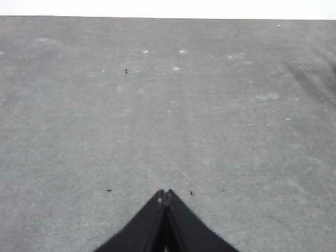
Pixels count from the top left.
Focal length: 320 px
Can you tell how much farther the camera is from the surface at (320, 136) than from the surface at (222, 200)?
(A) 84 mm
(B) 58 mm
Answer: A
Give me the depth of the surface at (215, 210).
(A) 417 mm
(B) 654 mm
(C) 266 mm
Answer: C
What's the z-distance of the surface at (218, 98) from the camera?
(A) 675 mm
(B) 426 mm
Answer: B
